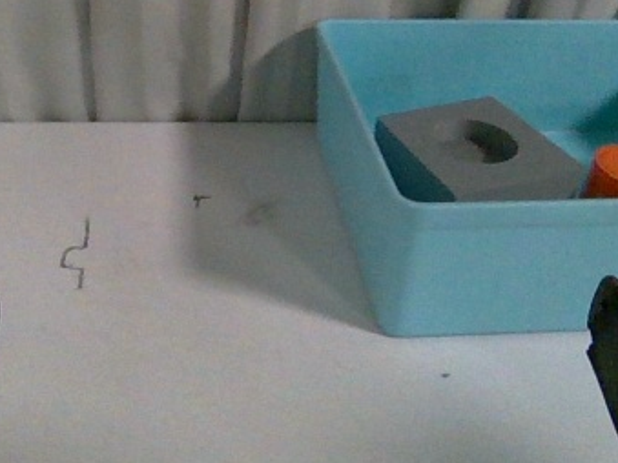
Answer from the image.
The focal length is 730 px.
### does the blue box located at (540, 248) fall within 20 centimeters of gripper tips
no

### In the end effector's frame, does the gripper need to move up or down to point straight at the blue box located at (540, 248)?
down

